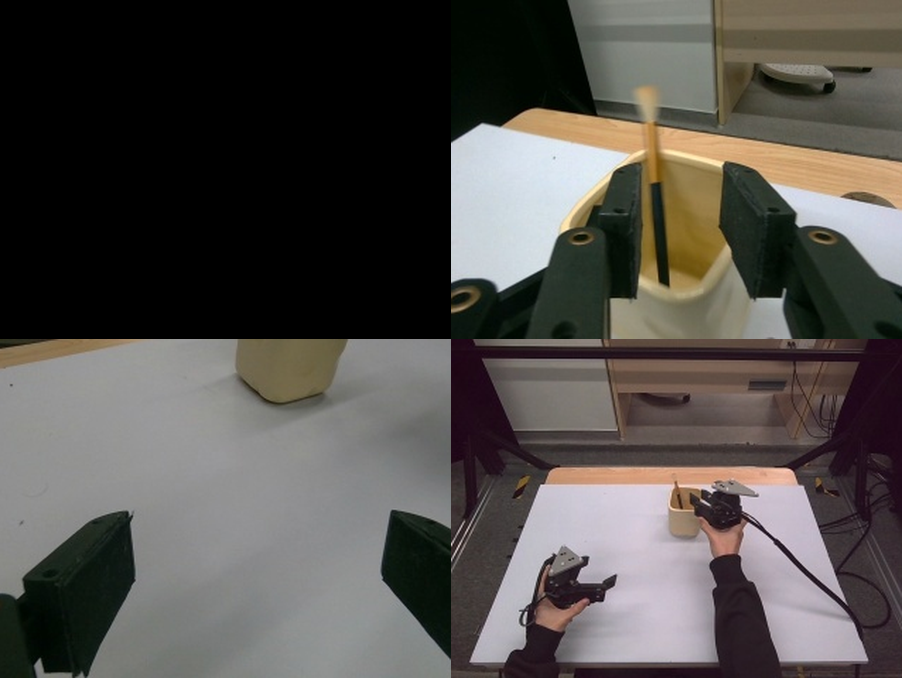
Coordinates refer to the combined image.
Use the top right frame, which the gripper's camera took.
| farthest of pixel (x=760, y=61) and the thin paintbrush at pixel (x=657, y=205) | Pixel (x=760, y=61) |
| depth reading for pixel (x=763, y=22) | 121.3 cm |
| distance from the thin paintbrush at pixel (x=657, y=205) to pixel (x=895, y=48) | 127.3 cm |
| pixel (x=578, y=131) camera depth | 47.4 cm |
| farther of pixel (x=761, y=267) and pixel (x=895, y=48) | Pixel (x=895, y=48) |
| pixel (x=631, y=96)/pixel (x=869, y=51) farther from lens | Pixel (x=631, y=96) |
